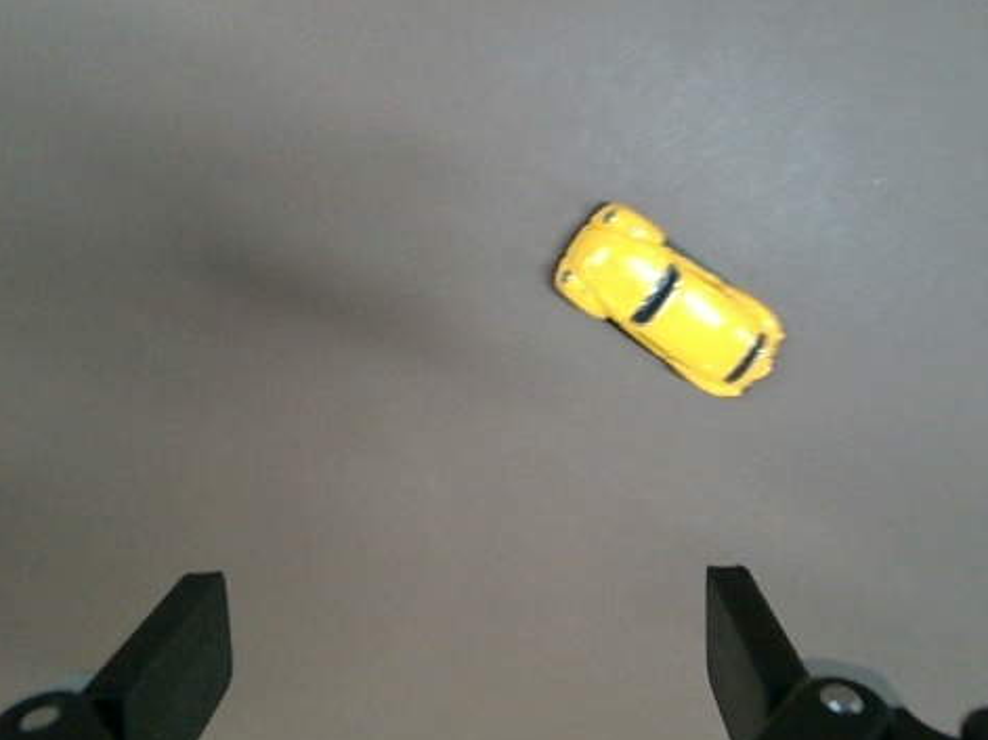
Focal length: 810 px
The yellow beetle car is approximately 40mm in width.
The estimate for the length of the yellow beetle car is 103mm.
